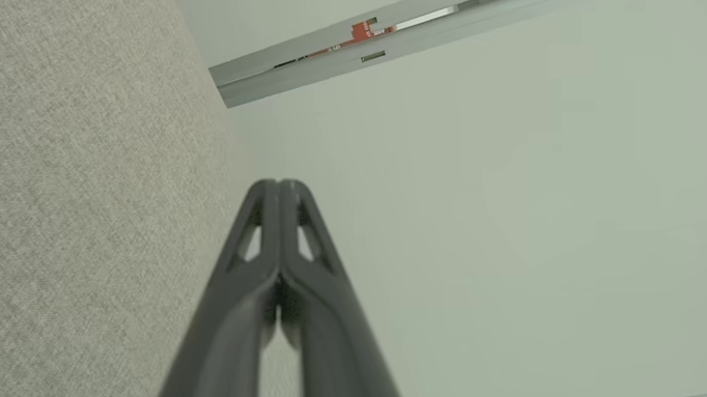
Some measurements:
Estimate the distance between the camera and point 168,13.
1) 34.0cm 2) 66.5cm
Answer: 1
Estimate the distance between the camera and point 488,132.
1) 81.2cm 2) 118.6cm
Answer: 1
Estimate the distance between the camera and point 431,298.
1) 53.4cm 2) 102.7cm
Answer: 2
Estimate the distance between the camera and point 702,309.
1) 189.3cm 2) 341.5cm 3) 104.9cm
Answer: 3
